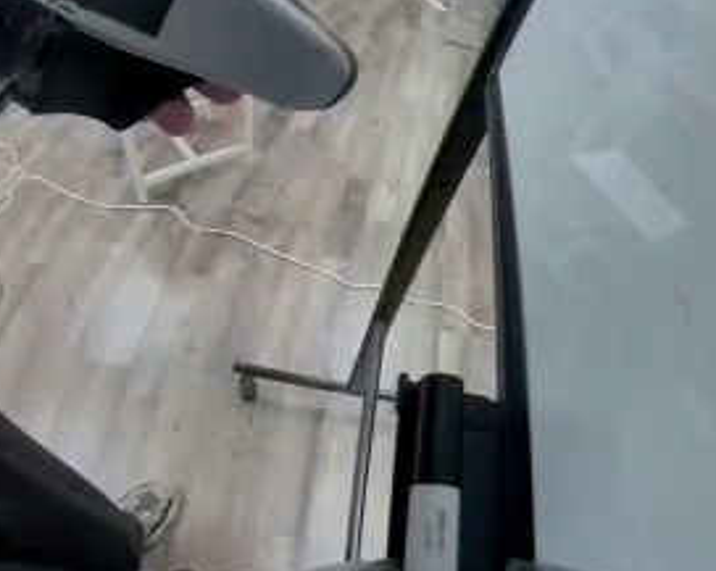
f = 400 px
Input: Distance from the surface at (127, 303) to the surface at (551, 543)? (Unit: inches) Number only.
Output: 49.5
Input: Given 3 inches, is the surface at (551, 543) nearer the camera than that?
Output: No.
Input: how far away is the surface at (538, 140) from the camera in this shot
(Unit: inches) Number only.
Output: 8.0
